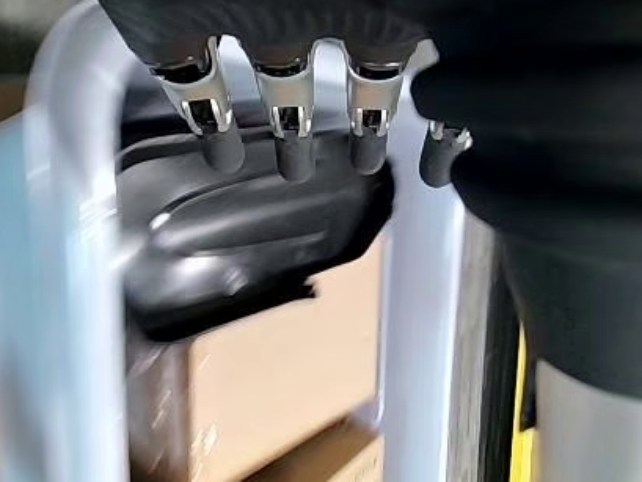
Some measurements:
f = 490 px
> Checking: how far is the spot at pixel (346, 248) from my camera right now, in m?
I'd estimate 0.401 m.
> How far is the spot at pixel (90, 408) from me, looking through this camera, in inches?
It's about 7.8 in away.
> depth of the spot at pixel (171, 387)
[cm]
About 31.3 cm.
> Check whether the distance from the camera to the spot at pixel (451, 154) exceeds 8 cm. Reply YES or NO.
YES
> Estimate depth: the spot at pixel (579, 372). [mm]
The camera is 64 mm from the spot at pixel (579, 372).
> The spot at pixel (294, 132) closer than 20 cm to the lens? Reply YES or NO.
YES
